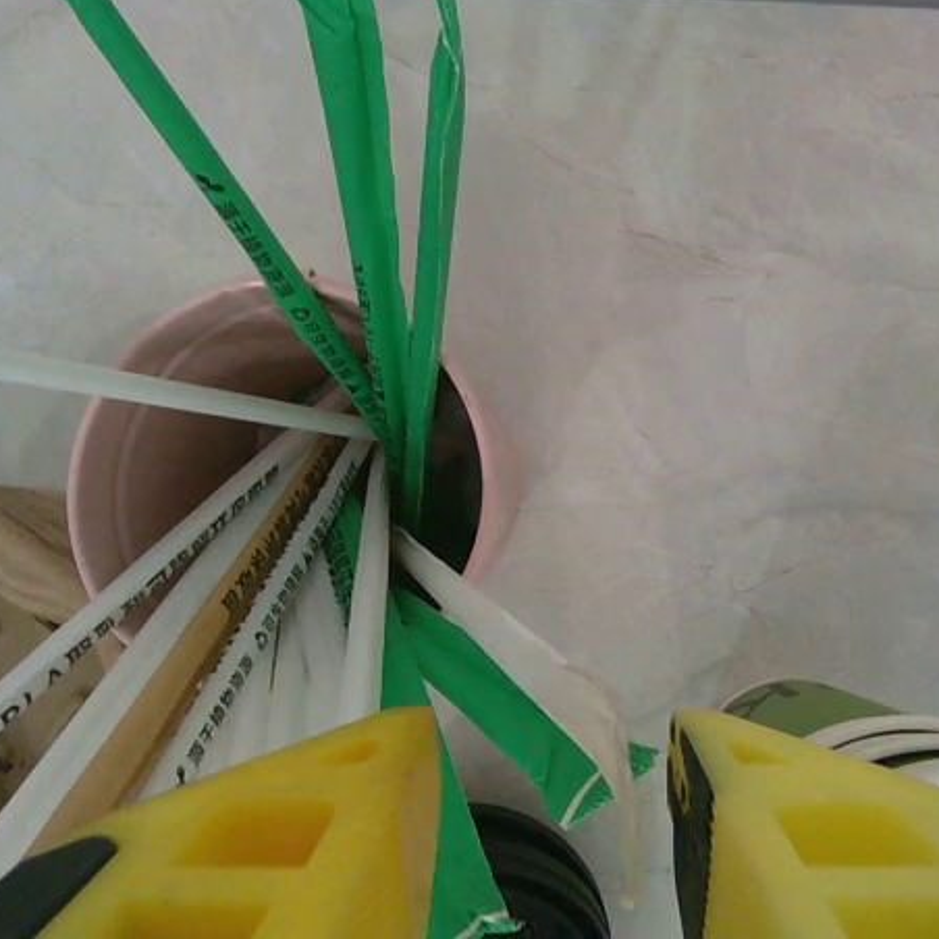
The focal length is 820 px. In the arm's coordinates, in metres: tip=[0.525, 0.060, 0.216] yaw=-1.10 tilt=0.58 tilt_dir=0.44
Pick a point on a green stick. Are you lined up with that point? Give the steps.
Green stick: at (119, 44)
Spot straight below the gripper: (541, 609)
Offset right in the picture ≈ -0.069 m
Offset up in the picture ≈ 0.106 m
Picture right, in the arm's axes = (cos(yaw), sin(yaw)) = (cos(-1.10), sin(-1.10)) = (0.454, -0.891)
Picture up, in the arm's axes = (-sin(yaw), cos(yaw)) = (0.891, 0.454)
Move = offset right × picture right + offset up × picture up = -0.069 × (0.454, -0.891) + 0.106 × (0.891, 0.454) = (0.063, 0.110) m
New position = tip + move = (0.525, 0.060) + (0.063, 0.110) = (0.588, 0.170) m
Length of the move = √(0.063² + 0.110²) = 0.127 m
Lined up (within 0.02 m)? 0.127 ≥ 0.02, so no
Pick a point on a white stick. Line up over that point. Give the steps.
White stick: at (165, 393)
Spot straight below the gripper: (541, 609)
Offset right in the picture ≈ -0.088 m
Offset up in the picture ≈ 0.059 m
Picture right, in the arm's axes = (cos(yaw), sin(yaw)) = (cos(-1.10), sin(-1.10)) = (0.454, -0.891)
Picture up, in the arm's axes = (-sin(yaw), cos(yaw)) = (0.891, 0.454)
Move = offset right × picture right + offset up × picture up = -0.088 × (0.454, -0.891) + 0.059 × (0.891, 0.454) = (0.013, 0.105) m
New position = tip + move = (0.525, 0.060) + (0.013, 0.105) = (0.538, 0.165) m
Length of the move = √(0.013² + 0.105²) = 0.106 m
Already lined up (within 0.02 m)? 0.106 ≥ 0.02, so no
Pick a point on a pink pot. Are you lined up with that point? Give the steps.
Pink pot: at (146, 462)
Spot straight below the gripper: (541, 609)
Offset right in the picture ≈ -0.097 m
Offset up in the picture ≈ 0.045 m
Picture right, in the arm's axes = (cos(yaw), sin(yaw)) = (cos(-1.10), sin(-1.10)) = (0.454, -0.891)
Picture up, in the arm's axes = (-sin(yaw), cos(yaw)) = (0.891, 0.454)
Move = offset right × picture right + offset up × picture up = -0.097 × (0.454, -0.891) + 0.045 × (0.891, 0.454) = (-0.004, 0.107) m
New position = tip + move = (0.525, 0.060) + (-0.004, 0.107) = (0.521, 0.167) m
Length of the move = √((-0.004)² + 0.107²) = 0.107 m
Lined up (within 0.02 m)? 0.107 ≥ 0.02, so no
